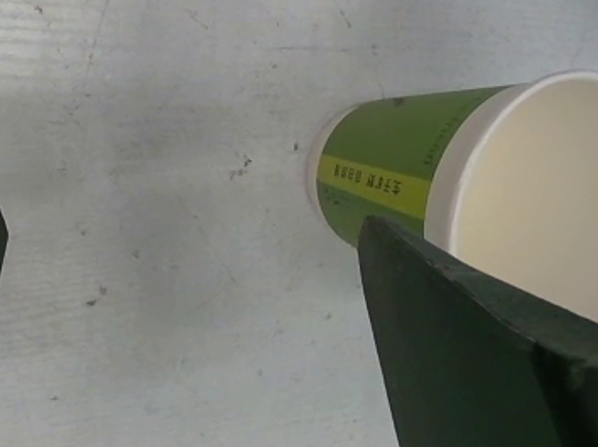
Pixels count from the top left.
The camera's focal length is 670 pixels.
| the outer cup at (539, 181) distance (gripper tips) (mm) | 152 |
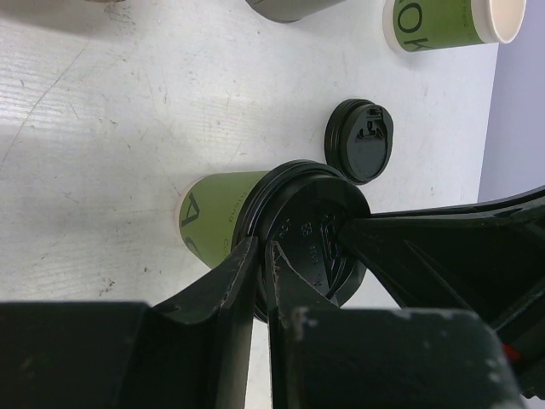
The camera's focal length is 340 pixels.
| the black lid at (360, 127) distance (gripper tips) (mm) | 227 |
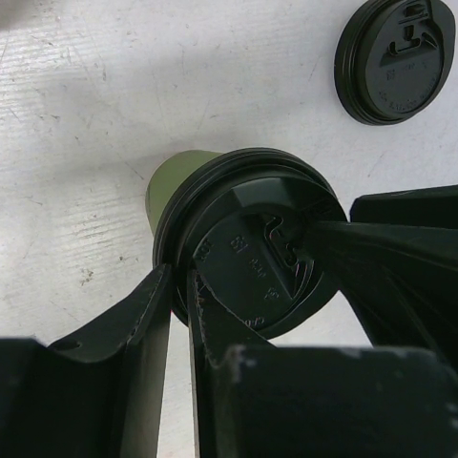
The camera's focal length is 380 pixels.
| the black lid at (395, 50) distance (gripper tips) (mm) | 231 |
